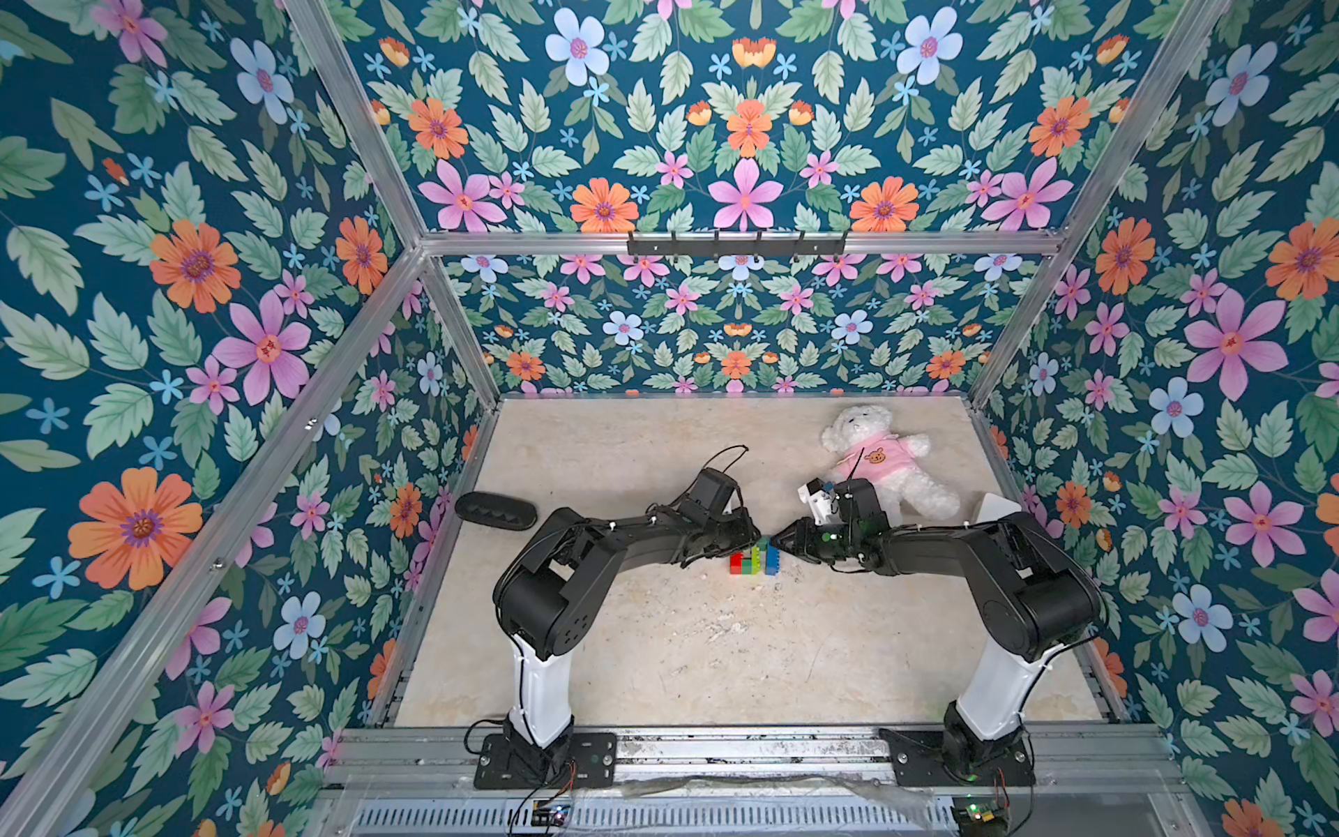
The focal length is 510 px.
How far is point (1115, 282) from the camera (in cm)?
85.8
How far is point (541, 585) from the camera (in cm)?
52.1
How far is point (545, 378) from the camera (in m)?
1.22
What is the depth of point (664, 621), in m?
0.89
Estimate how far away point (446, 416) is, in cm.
109.3
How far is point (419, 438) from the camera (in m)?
1.00
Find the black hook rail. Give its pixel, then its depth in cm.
(636, 247), 92.9 cm
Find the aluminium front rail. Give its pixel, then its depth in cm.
(375, 780), 73.9 cm
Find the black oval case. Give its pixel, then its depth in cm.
(502, 511), 98.5 cm
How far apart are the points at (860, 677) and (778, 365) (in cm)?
67.9
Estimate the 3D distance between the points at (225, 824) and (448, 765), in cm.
24.5
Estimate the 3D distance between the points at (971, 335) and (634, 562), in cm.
93.1
